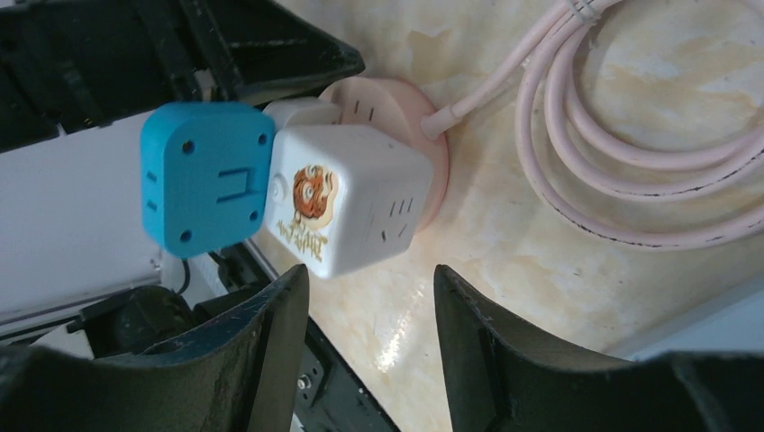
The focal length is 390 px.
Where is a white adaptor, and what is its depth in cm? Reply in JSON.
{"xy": [351, 177], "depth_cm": 14.7}
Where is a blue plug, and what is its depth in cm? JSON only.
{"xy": [205, 139], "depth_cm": 14.9}
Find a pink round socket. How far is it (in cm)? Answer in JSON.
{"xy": [383, 103], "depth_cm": 20.6}
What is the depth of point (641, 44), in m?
0.147
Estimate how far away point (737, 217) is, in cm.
13.7
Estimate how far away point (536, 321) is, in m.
0.199
